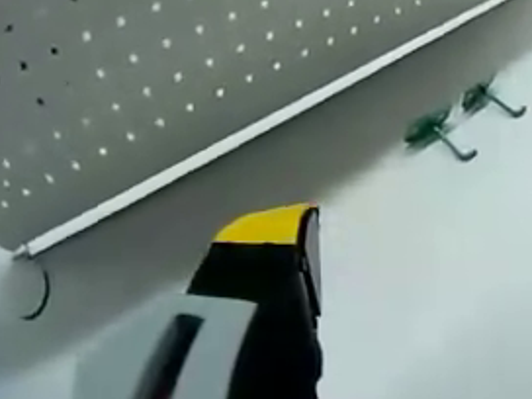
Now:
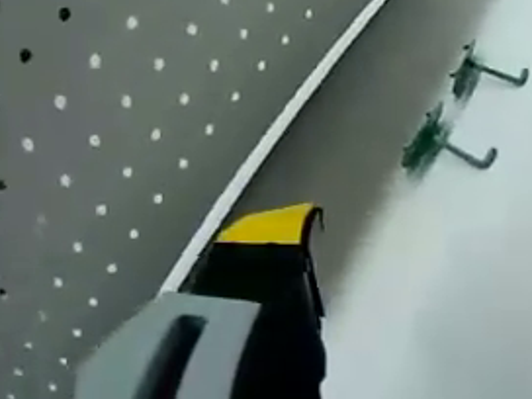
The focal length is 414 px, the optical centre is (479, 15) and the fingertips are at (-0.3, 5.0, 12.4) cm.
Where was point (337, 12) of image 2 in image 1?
[380, 37]
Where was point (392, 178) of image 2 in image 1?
[389, 146]
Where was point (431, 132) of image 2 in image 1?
[434, 124]
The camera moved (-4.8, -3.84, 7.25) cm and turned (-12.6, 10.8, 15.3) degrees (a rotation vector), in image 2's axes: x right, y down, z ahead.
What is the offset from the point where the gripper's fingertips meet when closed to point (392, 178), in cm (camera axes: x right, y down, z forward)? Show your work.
Same point in image 1: (389, 146)
Lens distortion: noticeable, but triangulation still works here
Corrected for the turn = (389, 146) rotated by (12.6, -10.8, -15.3) degrees = (337, 85)
Disparity in y = 85 − 178 = -93 px
Pixels from centre = 85 − 15 = 70 px
Depth = (focal length × move down − pixels from centre × move ahead) / disparity = (414 × (-3.84) − 70 × 7.25) / (-93) = (-1589.76 − 507.5) / (-93) = -2097.26 / (-93) = 22.6 cm
Right of the camera ≈ -5.1 cm
Down from the camera ≈ 9.6 cm
Offset = (right, down, depth) − fingertips = (-5.1, 9.6, 22.6) − (-0.3, 5.0, 12.4) = (-4.8, 4.6, 10.2) cm
Between the fingers? no
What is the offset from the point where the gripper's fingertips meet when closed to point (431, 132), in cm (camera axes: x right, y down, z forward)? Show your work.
Same point in image 1: (434, 124)
Lens distortion: small
Corrected for the turn = (434, 124) rotated by (12.6, -10.8, -15.3) degrees = (375, 52)
Disparity in y = 52 − 132 = -80 px
Pixels from centre = 52 − 15 = 37 px
Depth = (focal length × move down − pixels from centre × move ahead) / disparity = (414 × (-3.84) − 37 × 7.25) / (-80) = (-1589.76 − 268.25) / (-80) = -1858.01 / (-80) = 23.2 cm
Right of the camera ≈ -2.8 cm
Down from the camera ≈ 6.8 cm
Offset = (right, down, depth) − fingertips = (-2.8, 6.8, 23.2) − (-0.3, 5.0, 12.4) = (-2.5, 1.8, 10.8) cm
Between the fingers? no
